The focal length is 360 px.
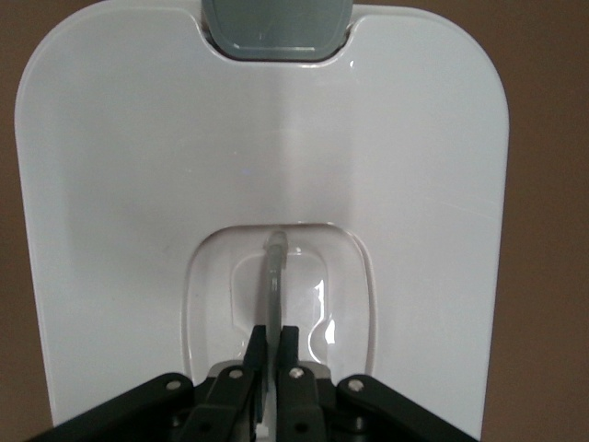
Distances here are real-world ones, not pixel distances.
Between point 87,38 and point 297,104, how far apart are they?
98 mm

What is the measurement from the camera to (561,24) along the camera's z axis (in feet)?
1.160

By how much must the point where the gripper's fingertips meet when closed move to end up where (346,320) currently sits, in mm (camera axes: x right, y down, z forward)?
(37, -10, 30)

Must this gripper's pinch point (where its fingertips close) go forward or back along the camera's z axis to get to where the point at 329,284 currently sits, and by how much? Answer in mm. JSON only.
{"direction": "forward", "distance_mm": 29}

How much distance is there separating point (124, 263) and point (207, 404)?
112 mm

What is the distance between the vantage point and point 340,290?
0.194 m

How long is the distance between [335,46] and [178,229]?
0.119m

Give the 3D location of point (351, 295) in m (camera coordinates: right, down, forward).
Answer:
(0.029, 0.038, 0.195)

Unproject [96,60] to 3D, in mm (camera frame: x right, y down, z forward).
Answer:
(-91, -75, 160)

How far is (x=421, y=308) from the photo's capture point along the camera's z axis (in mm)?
201

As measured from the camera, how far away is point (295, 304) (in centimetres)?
18.9

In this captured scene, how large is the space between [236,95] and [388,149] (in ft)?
0.268

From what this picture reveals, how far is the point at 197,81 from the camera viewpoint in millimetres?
165

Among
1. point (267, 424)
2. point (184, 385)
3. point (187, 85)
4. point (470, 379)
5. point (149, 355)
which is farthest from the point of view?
point (470, 379)

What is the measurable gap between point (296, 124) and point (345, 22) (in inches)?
2.02

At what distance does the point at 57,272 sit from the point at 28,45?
0.271 metres

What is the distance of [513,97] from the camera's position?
362 mm

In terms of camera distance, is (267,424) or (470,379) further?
(470,379)

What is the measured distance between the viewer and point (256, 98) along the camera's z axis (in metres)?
0.172

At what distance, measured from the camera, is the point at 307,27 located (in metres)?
0.165

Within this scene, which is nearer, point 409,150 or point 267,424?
point 267,424

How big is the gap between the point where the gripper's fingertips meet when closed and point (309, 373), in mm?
49

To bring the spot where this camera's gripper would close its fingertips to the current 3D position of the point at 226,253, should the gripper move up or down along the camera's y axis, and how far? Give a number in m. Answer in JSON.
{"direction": "up", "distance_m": 0.047}

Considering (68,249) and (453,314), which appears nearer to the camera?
(68,249)

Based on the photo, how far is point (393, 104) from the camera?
18.2cm

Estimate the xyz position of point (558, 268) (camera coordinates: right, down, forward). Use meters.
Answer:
(0.289, 0.048, 0.392)

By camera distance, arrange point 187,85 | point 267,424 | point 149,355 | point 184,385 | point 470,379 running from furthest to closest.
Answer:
1. point 470,379
2. point 149,355
3. point 187,85
4. point 267,424
5. point 184,385
